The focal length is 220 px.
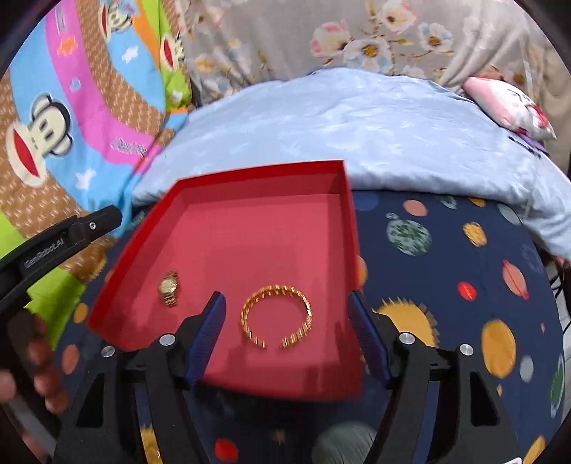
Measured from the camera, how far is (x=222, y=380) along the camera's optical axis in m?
0.144

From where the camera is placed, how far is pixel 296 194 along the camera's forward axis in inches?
11.24

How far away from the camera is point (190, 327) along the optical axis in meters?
0.078

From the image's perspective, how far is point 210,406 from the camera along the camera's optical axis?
0.419 feet

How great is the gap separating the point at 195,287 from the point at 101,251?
0.243 m

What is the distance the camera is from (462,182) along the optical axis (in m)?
0.227

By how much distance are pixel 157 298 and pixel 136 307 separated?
1.26 inches

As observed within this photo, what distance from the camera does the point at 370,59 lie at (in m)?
0.655

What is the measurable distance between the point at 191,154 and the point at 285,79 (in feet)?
2.400

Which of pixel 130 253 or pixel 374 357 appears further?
pixel 130 253

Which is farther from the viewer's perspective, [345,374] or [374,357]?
[345,374]

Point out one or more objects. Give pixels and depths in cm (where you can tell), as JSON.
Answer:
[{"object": "dark blue planet-print cloth", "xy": [446, 286], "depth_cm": 16.5}, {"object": "gold open bangle", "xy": [276, 316]}]

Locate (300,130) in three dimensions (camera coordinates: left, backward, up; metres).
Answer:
(-0.026, -0.378, 0.205)

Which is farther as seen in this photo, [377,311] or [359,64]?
[359,64]

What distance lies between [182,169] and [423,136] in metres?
0.448

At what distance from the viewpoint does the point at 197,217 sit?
29.5cm

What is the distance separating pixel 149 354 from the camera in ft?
0.194

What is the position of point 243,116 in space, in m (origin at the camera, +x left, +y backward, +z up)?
(0.115, -0.518, 0.329)
